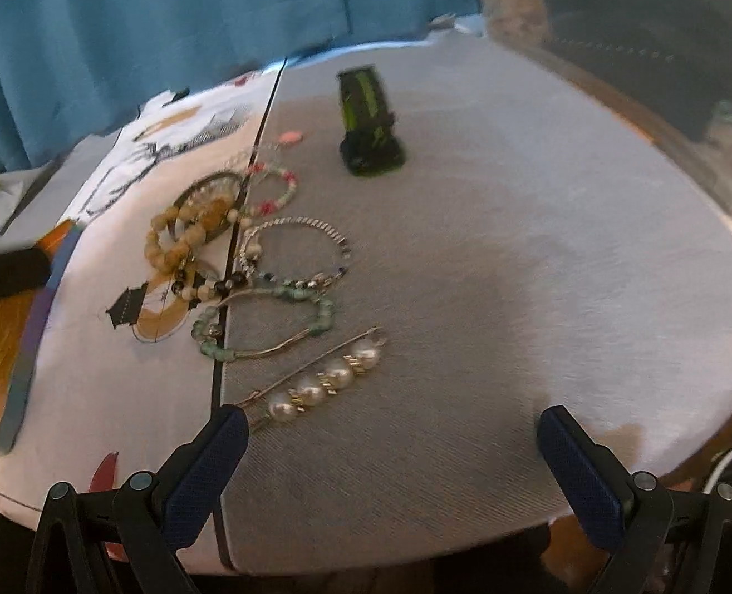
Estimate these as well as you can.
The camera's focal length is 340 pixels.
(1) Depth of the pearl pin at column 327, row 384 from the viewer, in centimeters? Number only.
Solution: 13.4
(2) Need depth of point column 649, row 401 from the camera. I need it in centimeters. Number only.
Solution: 10.3
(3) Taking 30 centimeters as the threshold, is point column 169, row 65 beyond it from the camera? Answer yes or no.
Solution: Yes.
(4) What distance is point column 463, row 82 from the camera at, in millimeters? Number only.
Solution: 305
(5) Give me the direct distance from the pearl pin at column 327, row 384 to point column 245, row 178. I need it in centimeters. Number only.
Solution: 17.8
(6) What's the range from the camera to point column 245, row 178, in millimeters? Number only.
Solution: 237
